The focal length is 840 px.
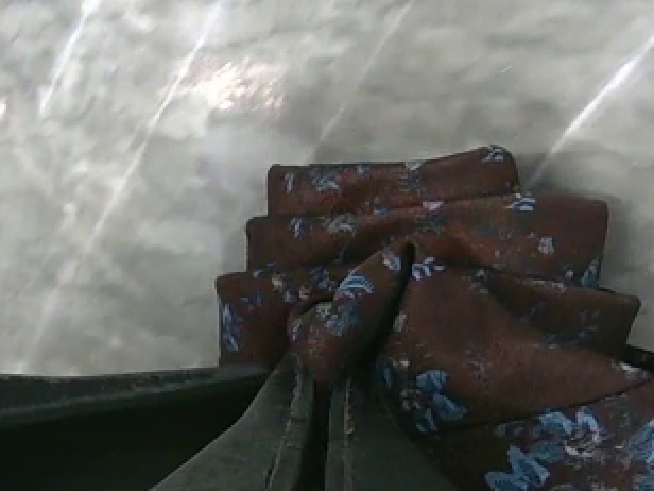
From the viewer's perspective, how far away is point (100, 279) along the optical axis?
0.221 m

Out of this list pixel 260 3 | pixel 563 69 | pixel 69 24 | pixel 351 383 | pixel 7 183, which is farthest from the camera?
pixel 7 183

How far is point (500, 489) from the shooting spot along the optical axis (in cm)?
12.8

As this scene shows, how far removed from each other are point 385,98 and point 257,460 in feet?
0.305

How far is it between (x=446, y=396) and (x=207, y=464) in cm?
4.9

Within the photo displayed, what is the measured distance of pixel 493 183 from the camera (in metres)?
0.153

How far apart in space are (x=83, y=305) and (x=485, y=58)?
130 millimetres

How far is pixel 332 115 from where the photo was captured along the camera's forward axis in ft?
0.572

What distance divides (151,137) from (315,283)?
6.3 centimetres

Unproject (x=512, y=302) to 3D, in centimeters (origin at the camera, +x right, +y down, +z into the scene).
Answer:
(3.1, 1.0, 13.7)

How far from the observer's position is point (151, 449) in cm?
15.5

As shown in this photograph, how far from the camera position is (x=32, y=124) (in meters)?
0.216

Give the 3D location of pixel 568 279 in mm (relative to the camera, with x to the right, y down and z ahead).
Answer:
(43, 6, 146)

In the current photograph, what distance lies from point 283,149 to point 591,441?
9.1cm

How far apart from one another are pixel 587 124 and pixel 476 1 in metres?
0.030

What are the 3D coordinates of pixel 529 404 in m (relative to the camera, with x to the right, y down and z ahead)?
(0.031, 0.024, 0.126)

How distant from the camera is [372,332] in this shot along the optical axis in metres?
0.133

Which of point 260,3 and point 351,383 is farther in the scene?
point 260,3

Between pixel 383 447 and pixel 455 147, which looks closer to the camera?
pixel 383 447

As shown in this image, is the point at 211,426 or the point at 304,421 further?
the point at 211,426

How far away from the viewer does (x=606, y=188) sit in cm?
15.2

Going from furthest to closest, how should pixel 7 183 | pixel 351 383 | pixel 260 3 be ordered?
1. pixel 7 183
2. pixel 260 3
3. pixel 351 383

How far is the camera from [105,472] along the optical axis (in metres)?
0.153
